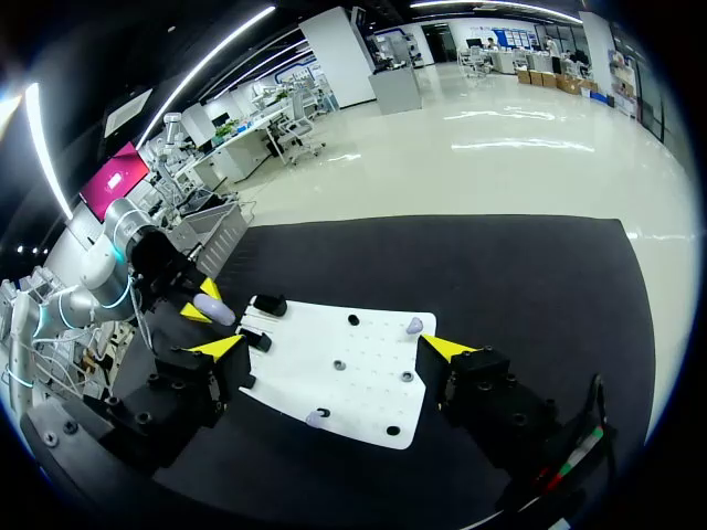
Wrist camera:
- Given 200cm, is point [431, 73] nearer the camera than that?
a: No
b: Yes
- a
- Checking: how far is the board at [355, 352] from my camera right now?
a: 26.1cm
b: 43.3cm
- a
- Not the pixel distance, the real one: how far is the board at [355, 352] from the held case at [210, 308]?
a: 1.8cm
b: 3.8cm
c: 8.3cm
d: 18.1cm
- d
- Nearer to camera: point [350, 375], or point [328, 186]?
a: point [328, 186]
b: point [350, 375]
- b
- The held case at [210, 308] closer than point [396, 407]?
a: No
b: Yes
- a
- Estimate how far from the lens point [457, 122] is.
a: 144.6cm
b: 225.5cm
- b
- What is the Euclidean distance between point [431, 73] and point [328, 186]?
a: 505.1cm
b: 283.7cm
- a
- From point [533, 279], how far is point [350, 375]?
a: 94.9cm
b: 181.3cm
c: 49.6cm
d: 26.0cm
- d
